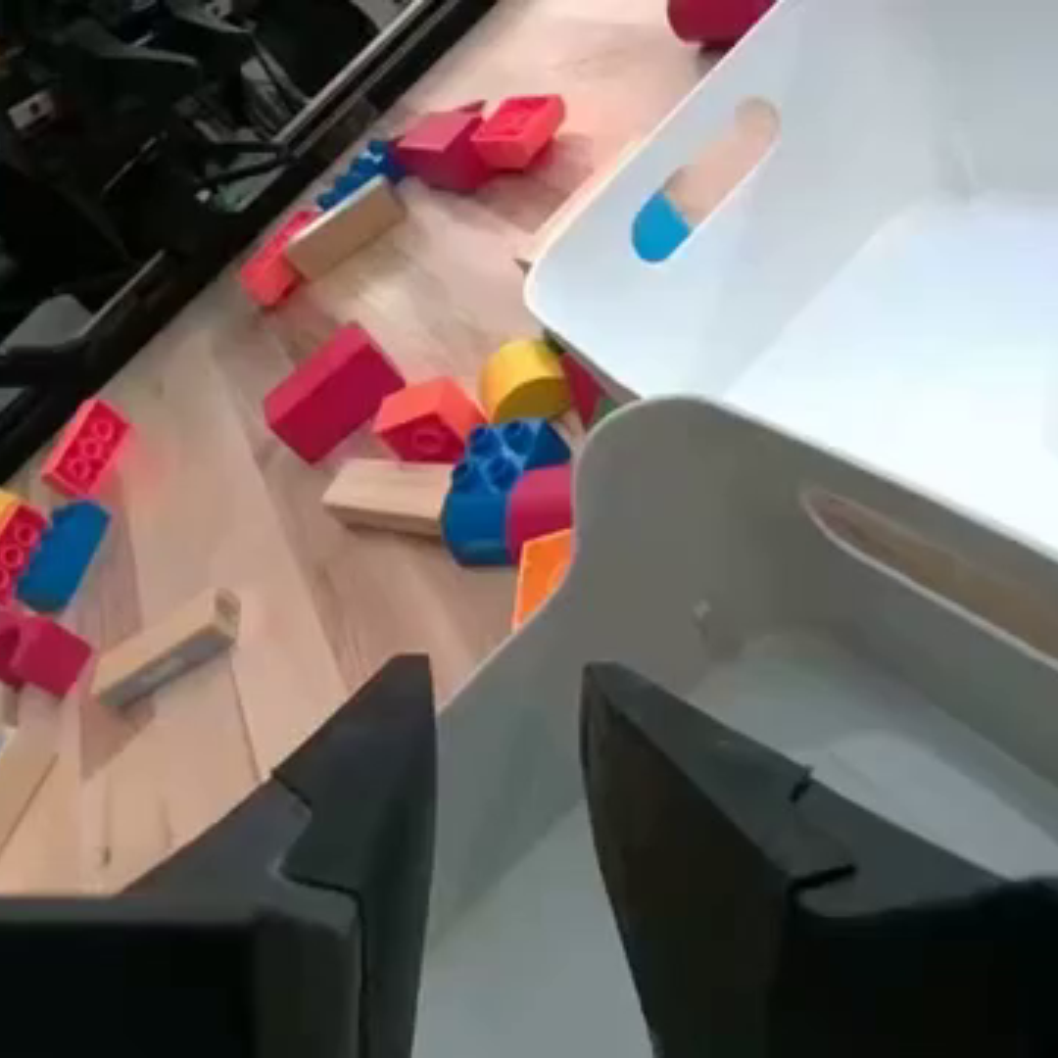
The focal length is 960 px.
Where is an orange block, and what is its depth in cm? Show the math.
Location: (427, 415)
Edges: (396, 455), (463, 389)
Size in the image = sqrt((463 - 396)^2 + (455 - 389)^2) = 94 px
True size: about 3.6 cm
Distance from the camera = focal length * true size / size in the image = 960 * 3.6 / 94 = 36.8 cm
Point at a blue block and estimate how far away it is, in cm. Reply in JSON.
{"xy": [69, 545], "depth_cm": 54.0}
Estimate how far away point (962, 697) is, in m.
0.189
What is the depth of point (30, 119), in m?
0.518
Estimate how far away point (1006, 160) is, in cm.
26.6
